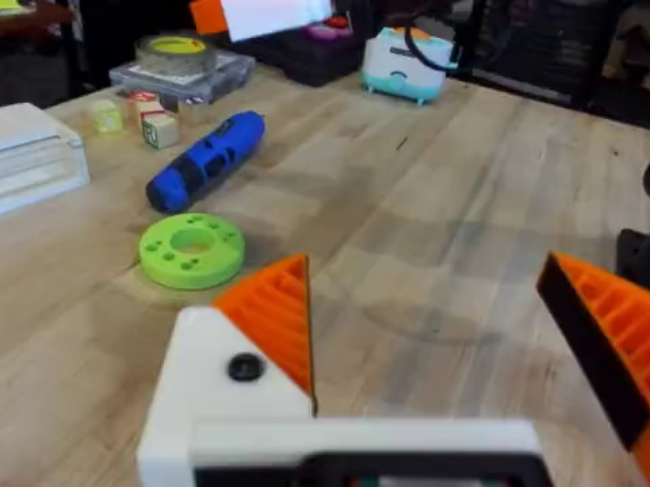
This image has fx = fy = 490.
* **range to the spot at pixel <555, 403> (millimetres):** 356
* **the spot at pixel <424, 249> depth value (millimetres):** 488
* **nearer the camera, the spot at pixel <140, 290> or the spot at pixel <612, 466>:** spot at pixel <612, 466>
